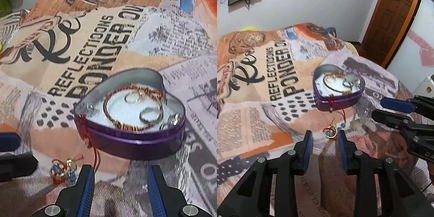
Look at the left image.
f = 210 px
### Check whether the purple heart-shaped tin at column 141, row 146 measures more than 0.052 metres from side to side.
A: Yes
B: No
A

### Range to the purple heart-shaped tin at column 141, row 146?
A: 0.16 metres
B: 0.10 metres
A

